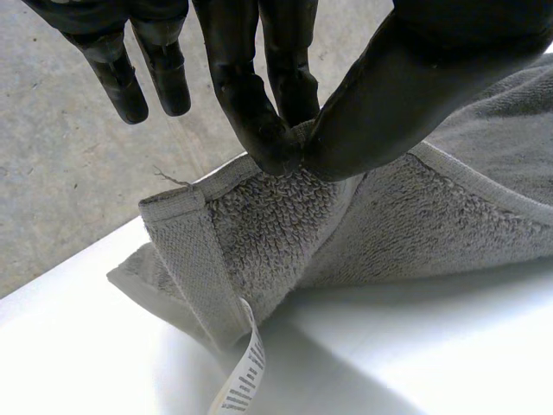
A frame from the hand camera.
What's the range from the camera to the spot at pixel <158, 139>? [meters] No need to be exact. ~0.64 m.
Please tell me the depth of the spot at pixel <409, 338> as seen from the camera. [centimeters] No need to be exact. ~21 cm.
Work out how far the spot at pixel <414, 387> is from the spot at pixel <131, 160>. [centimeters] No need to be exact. ~58 cm.
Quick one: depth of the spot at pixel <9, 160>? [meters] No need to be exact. ~0.52 m.
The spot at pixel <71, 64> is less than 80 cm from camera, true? Yep.
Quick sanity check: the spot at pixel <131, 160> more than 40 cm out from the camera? Yep.
